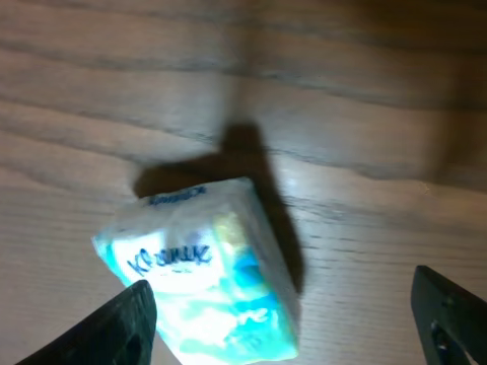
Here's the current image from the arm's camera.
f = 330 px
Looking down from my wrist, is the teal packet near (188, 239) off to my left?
yes

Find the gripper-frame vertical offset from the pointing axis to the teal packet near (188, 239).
up: 1.3 centimetres

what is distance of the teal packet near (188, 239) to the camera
10.1 centimetres

